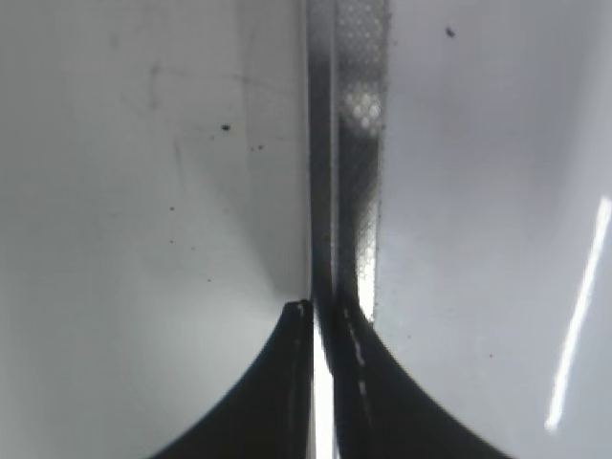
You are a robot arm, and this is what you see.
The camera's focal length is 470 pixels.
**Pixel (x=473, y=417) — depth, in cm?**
~14.0 centimetres

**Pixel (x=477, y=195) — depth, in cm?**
~11.1 centimetres

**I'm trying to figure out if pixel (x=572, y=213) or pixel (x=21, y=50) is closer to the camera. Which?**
pixel (x=21, y=50)

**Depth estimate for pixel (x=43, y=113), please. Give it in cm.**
~9.9 centimetres

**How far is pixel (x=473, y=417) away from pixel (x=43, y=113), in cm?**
~13.8 centimetres

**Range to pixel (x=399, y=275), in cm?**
~11.9 centimetres

